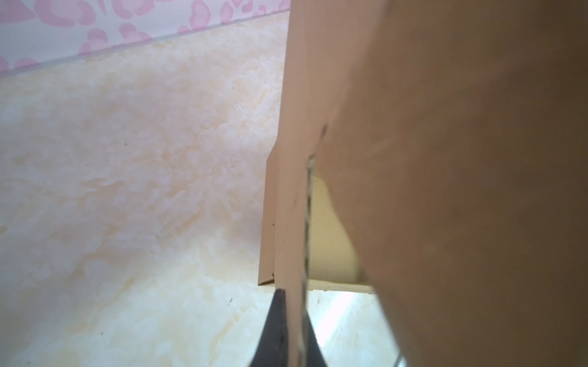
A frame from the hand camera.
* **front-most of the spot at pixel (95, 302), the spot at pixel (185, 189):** The spot at pixel (95, 302)
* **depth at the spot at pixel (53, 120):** 31 centimetres
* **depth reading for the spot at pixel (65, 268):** 25 centimetres
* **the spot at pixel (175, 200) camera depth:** 32 centimetres
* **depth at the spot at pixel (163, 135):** 36 centimetres
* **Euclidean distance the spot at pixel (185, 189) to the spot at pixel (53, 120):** 22 centimetres
